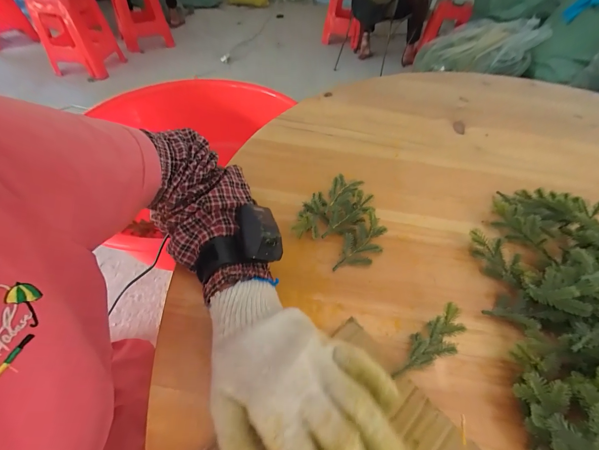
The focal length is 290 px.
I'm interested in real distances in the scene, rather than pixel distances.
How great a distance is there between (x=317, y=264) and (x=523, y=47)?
6.508 feet

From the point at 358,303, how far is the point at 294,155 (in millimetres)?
262

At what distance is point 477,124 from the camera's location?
55.0cm

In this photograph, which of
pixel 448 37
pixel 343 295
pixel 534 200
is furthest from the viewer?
pixel 448 37

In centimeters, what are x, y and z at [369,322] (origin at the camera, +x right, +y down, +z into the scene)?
(7.1, 9.8, 28.9)

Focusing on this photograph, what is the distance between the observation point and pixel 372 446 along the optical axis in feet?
0.57

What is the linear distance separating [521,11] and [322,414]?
101.91 inches

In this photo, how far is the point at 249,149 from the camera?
47.5 centimetres

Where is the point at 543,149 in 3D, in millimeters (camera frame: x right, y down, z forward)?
(454, -140, 531)

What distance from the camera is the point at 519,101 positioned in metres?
0.65

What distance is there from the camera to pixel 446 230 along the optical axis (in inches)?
14.93

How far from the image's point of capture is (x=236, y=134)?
3.120 feet

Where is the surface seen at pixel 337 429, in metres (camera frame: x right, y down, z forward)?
(0.024, 0.126, 0.175)

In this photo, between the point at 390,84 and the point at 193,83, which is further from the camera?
the point at 193,83

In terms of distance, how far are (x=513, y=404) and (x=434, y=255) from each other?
0.517ft

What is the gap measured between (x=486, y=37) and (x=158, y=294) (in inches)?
81.29

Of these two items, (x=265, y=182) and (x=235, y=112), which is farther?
(x=235, y=112)

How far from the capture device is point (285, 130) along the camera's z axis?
1.653 feet

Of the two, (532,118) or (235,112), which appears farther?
(235,112)

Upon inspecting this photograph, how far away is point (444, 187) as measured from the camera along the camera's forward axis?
1.450 ft

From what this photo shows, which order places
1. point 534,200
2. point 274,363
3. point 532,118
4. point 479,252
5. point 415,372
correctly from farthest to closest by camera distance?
point 532,118 → point 534,200 → point 479,252 → point 415,372 → point 274,363

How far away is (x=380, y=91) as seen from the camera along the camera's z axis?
2.106ft

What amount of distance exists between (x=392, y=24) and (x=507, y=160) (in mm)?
2090
